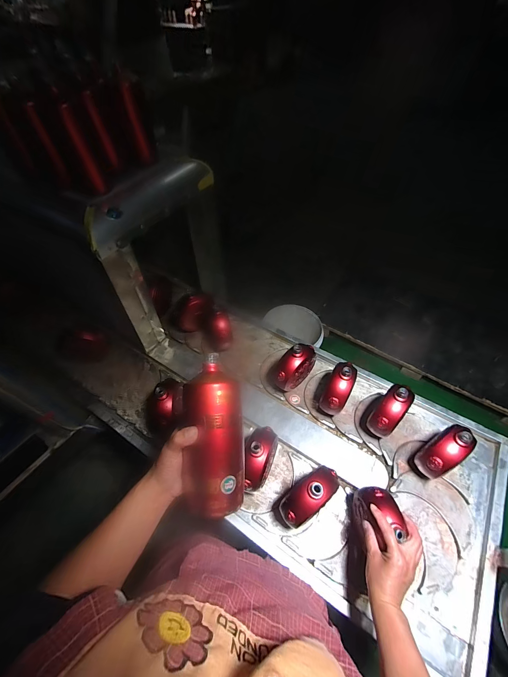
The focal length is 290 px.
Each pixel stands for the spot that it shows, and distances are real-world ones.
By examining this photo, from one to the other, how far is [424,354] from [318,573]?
54.04 inches

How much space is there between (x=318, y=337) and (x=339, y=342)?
1.321 ft

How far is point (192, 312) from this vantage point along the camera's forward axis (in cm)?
91.5

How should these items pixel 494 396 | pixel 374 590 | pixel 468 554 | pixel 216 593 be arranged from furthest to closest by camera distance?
pixel 494 396, pixel 468 554, pixel 374 590, pixel 216 593

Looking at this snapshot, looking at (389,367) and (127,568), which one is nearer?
(127,568)

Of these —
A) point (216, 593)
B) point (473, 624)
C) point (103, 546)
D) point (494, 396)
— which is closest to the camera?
point (216, 593)

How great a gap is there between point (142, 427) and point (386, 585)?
24.41 inches

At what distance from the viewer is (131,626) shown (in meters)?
0.21

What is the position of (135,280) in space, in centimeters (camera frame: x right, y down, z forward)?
(-30.7, -15.0, 74.7)

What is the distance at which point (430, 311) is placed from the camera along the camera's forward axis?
5.312ft

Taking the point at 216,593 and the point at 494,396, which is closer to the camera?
the point at 216,593

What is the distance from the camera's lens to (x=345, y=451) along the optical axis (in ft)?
2.37

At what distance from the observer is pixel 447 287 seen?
1572mm

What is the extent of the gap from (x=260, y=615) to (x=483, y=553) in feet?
1.93

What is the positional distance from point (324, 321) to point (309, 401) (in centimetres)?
103.5

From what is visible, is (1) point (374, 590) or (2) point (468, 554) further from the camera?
(2) point (468, 554)

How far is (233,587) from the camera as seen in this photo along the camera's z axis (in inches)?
12.95

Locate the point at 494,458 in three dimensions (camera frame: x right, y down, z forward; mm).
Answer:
(607, 301, 725)

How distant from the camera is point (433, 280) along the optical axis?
160.7 cm

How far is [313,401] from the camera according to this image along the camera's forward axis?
823 mm

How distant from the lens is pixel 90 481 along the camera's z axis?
1.31m

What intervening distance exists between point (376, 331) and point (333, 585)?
4.594ft

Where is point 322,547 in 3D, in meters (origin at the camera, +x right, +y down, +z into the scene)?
(0.148, 0.450, 0.617)
